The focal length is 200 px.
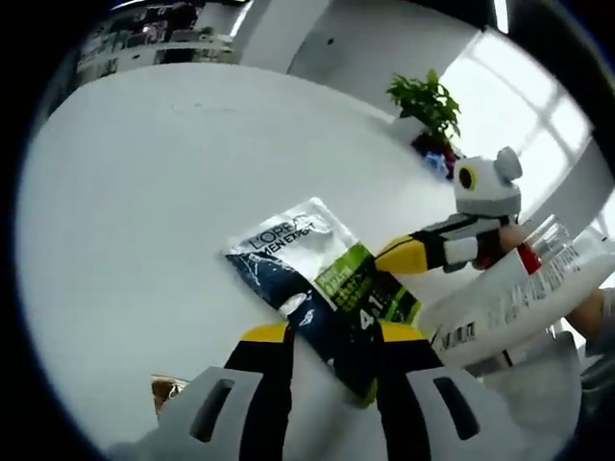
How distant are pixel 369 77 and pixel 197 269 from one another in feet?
8.913

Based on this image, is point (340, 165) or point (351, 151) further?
point (351, 151)

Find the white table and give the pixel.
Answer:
(144, 192)

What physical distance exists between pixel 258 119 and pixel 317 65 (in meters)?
2.886

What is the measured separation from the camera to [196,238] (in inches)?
5.03

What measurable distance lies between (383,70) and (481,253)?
2.597m

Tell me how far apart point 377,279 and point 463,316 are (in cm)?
8.6

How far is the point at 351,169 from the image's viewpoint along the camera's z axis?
31.3 centimetres

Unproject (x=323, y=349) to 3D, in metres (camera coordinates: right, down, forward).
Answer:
(-0.003, 0.075, 0.122)

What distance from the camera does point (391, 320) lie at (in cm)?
15.9

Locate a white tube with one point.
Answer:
(509,298)

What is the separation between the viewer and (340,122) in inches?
18.88

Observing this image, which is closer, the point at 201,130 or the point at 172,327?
the point at 172,327

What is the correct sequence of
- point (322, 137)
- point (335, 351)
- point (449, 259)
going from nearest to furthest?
point (335, 351), point (449, 259), point (322, 137)

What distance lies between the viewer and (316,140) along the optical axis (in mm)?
324

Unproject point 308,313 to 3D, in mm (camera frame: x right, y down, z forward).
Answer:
(-13, 52, 133)

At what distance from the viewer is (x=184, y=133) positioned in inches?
7.26

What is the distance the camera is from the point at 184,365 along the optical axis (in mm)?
77

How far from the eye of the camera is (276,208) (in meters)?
0.184
